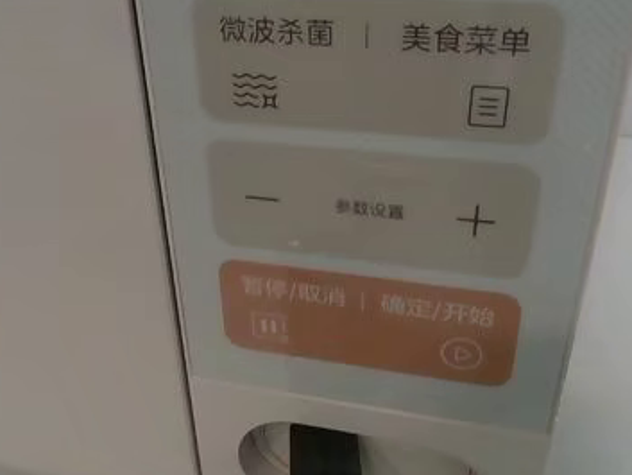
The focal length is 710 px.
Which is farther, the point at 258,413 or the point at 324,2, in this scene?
the point at 258,413

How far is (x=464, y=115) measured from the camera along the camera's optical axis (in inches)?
4.43

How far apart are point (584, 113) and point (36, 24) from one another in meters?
0.09

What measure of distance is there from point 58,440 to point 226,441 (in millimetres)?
48

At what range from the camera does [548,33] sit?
103mm

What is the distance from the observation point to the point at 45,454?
0.19 metres

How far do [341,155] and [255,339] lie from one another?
0.159 ft

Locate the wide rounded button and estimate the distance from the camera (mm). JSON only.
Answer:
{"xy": [432, 466], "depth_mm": 169}

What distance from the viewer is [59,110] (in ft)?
0.43

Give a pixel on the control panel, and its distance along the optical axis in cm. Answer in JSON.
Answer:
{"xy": [369, 120], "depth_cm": 11.7}

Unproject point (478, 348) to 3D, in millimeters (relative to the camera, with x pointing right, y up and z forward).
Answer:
(31, -21, 137)

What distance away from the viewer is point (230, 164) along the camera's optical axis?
0.419ft

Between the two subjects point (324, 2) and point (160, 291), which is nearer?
point (324, 2)

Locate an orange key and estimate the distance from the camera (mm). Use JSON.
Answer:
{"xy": [373, 323], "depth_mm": 140}

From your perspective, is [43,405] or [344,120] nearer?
[344,120]

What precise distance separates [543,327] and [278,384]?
5.7 centimetres

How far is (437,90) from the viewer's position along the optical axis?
111 mm

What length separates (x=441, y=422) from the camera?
0.15 metres

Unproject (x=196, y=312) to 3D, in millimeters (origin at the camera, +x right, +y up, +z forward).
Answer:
(-25, -16, 149)

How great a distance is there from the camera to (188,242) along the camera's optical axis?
0.14m
